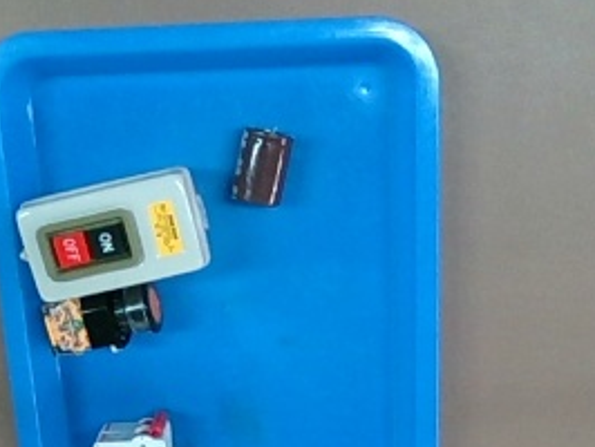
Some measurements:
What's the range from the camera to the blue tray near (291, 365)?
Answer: Roughly 22.2 inches
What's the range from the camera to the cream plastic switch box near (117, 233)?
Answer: Roughly 19.0 inches
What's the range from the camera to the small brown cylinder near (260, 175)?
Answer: Roughly 20.0 inches
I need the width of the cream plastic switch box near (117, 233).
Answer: Roughly 2.3 inches
